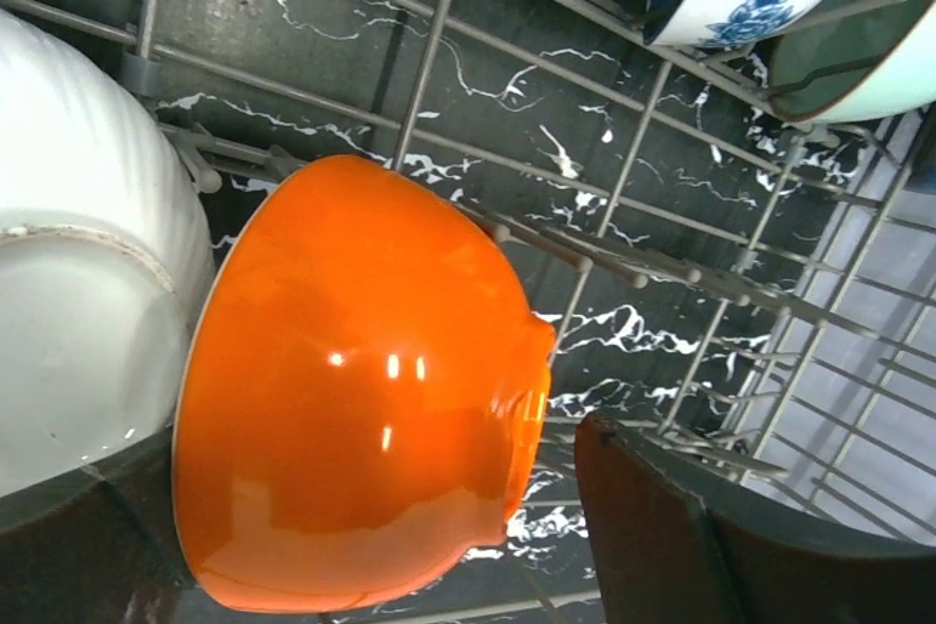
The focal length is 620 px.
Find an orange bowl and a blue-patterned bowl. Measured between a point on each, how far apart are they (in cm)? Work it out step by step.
Orange bowl: at (364, 394), depth ≈ 11.5 cm
Blue-patterned bowl: at (709, 32), depth ≈ 19.6 cm
Gap across the image ≈ 14.9 cm
Depth gap = 19.6 - 11.5 = 8.1 cm
Straight-line distance = √(gap across the image² + depth gap²) = √(14.9² + 8.1²) = 17.0 cm
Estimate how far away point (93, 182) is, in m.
0.111
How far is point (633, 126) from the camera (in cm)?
30.1
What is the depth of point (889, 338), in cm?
37.7
